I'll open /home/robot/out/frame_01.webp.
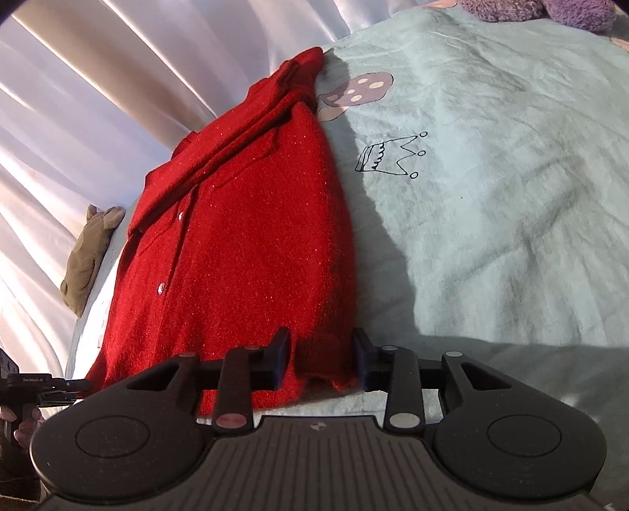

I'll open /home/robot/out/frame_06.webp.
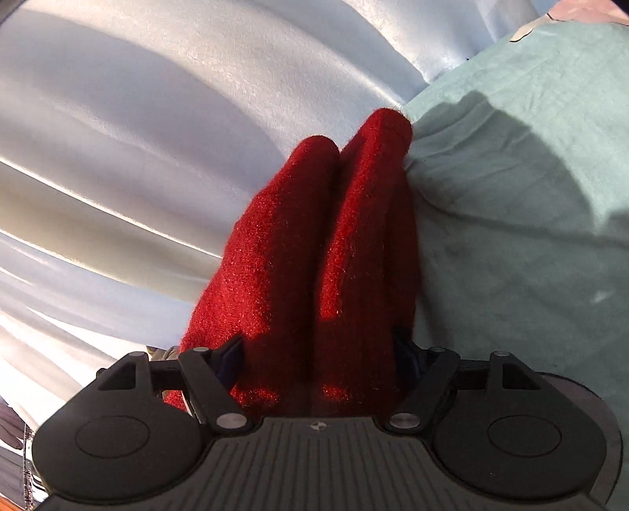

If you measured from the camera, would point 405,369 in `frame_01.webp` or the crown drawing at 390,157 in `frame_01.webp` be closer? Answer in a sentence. In the comparison between point 405,369 in `frame_01.webp` and the crown drawing at 390,157 in `frame_01.webp`, the closer to the camera is point 405,369 in `frame_01.webp`.
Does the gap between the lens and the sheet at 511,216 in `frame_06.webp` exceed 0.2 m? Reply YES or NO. NO
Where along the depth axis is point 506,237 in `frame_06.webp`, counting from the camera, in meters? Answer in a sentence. The z-distance from the camera to point 506,237 in `frame_06.webp` is 0.116 m.
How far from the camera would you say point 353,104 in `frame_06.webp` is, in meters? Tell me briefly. Point 353,104 in `frame_06.webp` sits 0.252 m from the camera.
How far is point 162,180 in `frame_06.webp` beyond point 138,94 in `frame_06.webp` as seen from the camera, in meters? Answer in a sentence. Seen from the camera, point 162,180 in `frame_06.webp` lies further off than point 138,94 in `frame_06.webp` by about 0.084 m.
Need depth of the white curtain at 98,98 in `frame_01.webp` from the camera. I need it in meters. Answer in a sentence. The photo places the white curtain at 98,98 in `frame_01.webp` at a depth of 0.444 m.
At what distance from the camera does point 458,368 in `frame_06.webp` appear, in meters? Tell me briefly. Point 458,368 in `frame_06.webp` is at a depth of 0.078 m.
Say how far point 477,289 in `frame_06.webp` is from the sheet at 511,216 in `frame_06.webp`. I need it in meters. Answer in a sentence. The 3D distance between point 477,289 in `frame_06.webp` and the sheet at 511,216 in `frame_06.webp` comes to 0.039 m.
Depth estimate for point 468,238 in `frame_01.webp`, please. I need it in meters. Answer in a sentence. The photo places point 468,238 in `frame_01.webp` at a depth of 0.141 m.
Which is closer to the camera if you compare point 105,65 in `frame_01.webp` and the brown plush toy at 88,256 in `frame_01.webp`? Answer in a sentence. The nearer to the camera, of point 105,65 in `frame_01.webp` and the brown plush toy at 88,256 in `frame_01.webp`, is point 105,65 in `frame_01.webp`.
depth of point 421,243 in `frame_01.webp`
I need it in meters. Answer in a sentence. Along the camera's viewing axis, point 421,243 in `frame_01.webp` is 0.164 m out.
